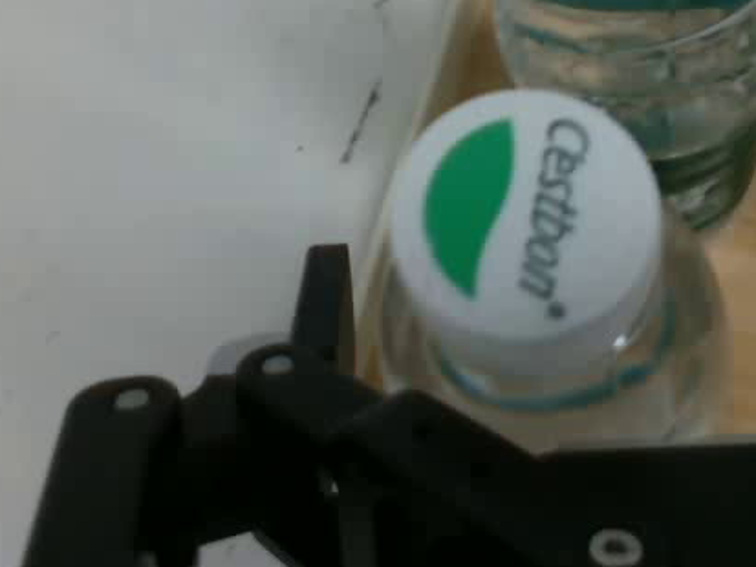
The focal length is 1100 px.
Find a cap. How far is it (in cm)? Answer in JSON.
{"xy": [528, 213], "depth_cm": 12.7}
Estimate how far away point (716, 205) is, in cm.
26.3
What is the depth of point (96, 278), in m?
0.340
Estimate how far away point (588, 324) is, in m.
0.125
